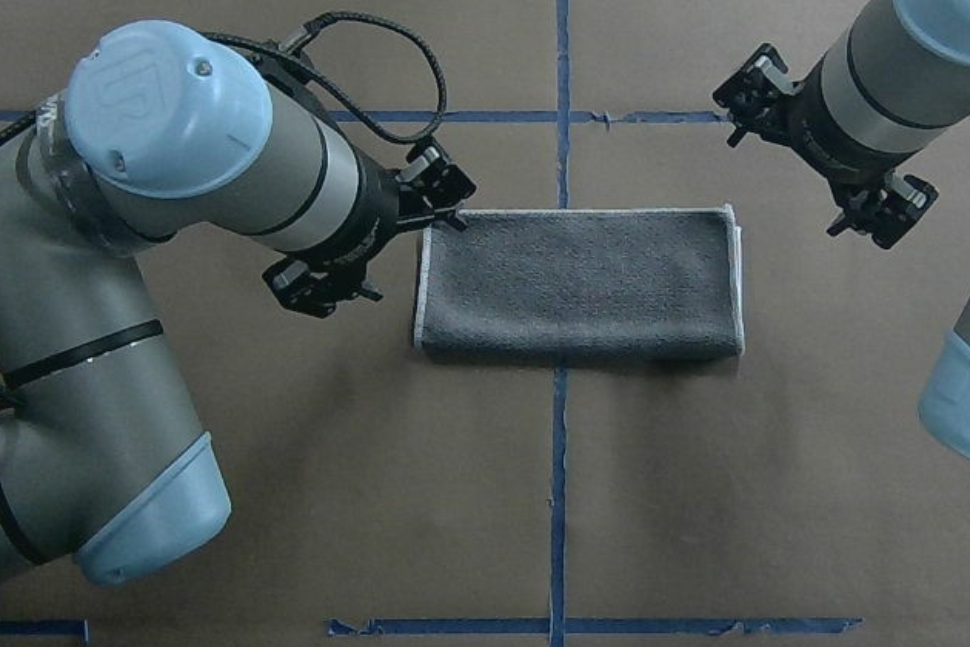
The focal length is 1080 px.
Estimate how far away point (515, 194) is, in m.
0.87
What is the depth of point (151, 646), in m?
0.75
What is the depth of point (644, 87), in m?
0.91
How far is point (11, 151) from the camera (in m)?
0.49
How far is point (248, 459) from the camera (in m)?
0.79
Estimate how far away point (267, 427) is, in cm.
80.5
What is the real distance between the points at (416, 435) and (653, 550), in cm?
19.4
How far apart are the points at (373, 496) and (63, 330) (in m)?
0.34
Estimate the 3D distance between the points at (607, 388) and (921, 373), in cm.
24.0
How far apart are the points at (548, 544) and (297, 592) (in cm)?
18.0
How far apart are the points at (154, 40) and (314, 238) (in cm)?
15.5
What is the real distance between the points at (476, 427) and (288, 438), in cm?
13.9
